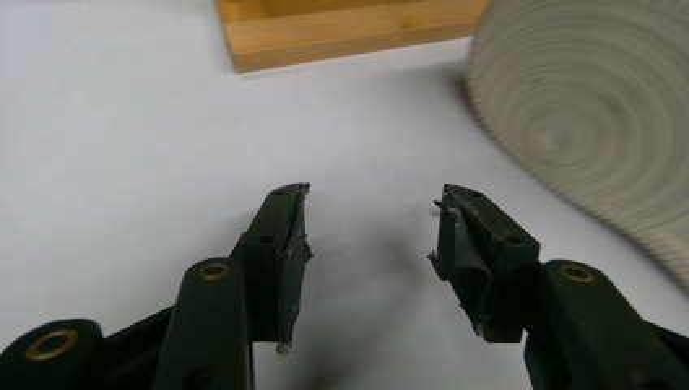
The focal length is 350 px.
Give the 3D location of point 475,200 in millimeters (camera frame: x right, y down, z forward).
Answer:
(33, 2, 88)

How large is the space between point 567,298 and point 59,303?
0.123 m

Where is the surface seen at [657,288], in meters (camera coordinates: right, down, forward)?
(0.111, 0.033, 0.123)

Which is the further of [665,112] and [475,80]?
[475,80]

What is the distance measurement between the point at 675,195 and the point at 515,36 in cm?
6.8

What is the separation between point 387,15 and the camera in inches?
6.52

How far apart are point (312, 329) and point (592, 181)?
0.349 feet

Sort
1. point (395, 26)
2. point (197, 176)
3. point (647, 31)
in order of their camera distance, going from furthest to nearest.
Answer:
point (395, 26)
point (197, 176)
point (647, 31)

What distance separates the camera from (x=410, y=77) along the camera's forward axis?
0.524 ft

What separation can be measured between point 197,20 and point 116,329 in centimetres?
13.4

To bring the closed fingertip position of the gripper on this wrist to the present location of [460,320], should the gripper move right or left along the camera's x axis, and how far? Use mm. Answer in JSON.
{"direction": "right", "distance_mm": 26}

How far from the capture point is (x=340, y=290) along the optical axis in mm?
108

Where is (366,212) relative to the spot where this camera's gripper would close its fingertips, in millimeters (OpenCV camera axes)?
(-3, 0, 10)

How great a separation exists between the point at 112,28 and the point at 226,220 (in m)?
0.107

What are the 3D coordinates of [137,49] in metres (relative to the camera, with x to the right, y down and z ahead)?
(-0.086, -0.061, 0.146)

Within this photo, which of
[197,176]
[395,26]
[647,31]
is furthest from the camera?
[395,26]

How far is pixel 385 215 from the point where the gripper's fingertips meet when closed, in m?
0.011

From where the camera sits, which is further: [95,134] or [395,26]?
[395,26]

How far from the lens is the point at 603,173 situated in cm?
11.6

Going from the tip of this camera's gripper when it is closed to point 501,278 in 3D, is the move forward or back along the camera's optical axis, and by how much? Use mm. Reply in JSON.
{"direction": "back", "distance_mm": 41}

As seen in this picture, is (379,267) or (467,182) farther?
(467,182)

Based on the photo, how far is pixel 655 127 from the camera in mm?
98

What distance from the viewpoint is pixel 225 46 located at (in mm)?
154

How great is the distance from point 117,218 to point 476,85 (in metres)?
0.136

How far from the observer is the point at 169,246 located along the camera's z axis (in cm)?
10.8

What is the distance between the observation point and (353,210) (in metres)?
0.122

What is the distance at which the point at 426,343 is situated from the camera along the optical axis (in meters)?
0.104
